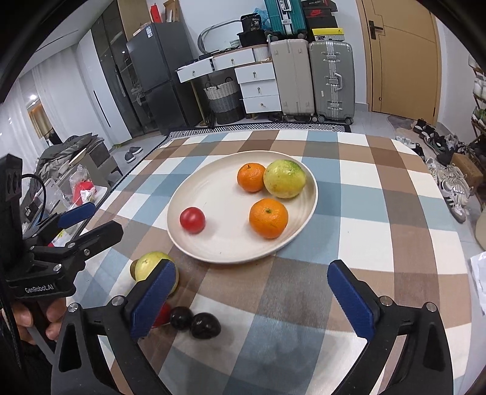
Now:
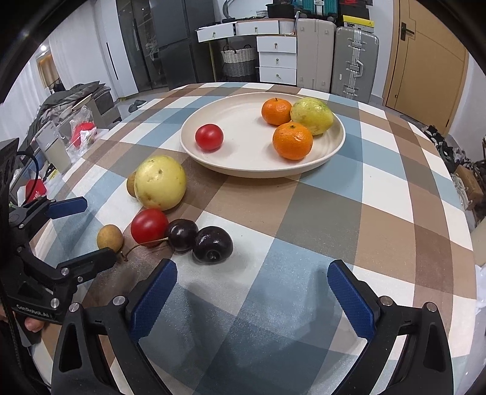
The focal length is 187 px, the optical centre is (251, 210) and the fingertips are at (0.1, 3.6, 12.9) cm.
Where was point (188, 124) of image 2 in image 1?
[173, 203]
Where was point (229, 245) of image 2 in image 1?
[217, 327]
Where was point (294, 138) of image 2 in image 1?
[268, 220]
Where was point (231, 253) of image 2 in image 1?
[220, 332]
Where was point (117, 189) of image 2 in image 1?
[122, 271]
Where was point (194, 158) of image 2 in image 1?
[180, 249]
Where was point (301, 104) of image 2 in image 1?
[271, 172]
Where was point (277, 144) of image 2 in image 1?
[253, 225]
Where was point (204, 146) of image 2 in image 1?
[189, 230]
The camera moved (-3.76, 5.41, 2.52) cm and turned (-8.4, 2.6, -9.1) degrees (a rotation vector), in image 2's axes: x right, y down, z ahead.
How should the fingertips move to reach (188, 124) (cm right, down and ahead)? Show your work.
Same point in image 1: (173, 203)
Lens distortion: too large to triangulate
Depth ≈ 23.2 cm
Right of the camera ≈ -8.9 cm
Down from the camera ≈ -12.1 cm
Offset = (right, down, depth) − fingertips = (-8.9, -12.1, 23.2) − (0.1, 3.6, 12.9) = (-9.0, -15.7, 10.3) cm
Is that point where the fingertips would close? no
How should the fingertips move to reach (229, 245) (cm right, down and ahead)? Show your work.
Same point in image 1: (217, 327)
Lens distortion: too large to triangulate
Depth ≈ 13.4 cm
Right of the camera = (x − centre x) × depth / focal length = (229 − 251) × 13.4 / 187 = -1.6 cm
Down from the camera = (y − centre y) × depth / focal length = (245 − 210) × 13.4 / 187 = 2.5 cm
Offset = (right, down, depth) − fingertips = (-1.6, 2.5, 13.4) − (0.1, 3.6, 12.9) = (-1.7, -1.1, 0.5) cm
Is that point where the fingertips would close? maybe
